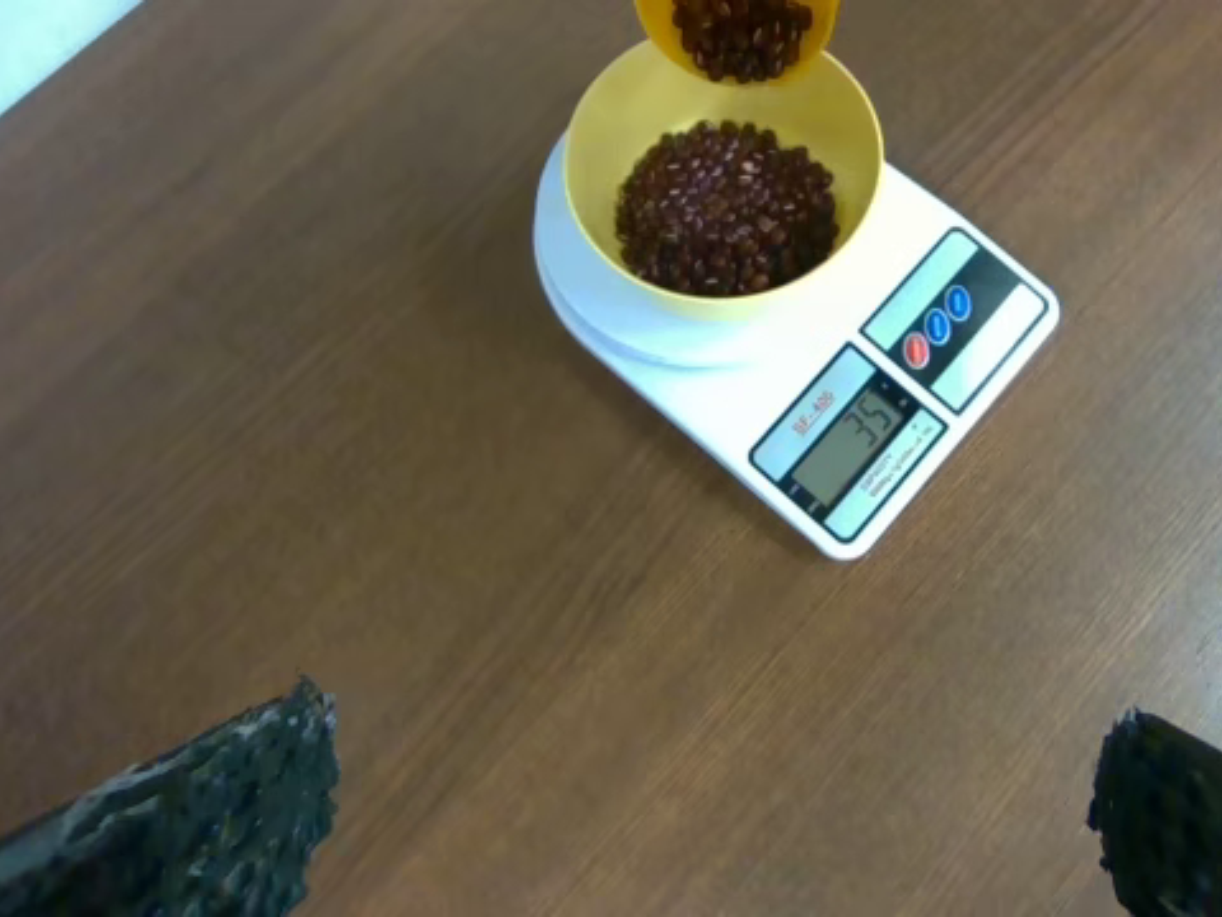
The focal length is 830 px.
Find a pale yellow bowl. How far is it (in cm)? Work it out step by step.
Location: (645, 100)
Opposite edges: (567, 175), (874, 193)
Span in the image = sqrt((874 - 567)^2 + (193 - 175)^2) = 308 px
Real span ≈ 11.9 cm
Distance = focal length * real span / span in the image = 830 * 11.9 / 308 = 32.1 cm
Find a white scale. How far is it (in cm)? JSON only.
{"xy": [833, 393], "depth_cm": 34.7}
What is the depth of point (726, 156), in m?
0.347
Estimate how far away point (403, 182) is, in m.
0.410
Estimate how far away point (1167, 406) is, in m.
0.362
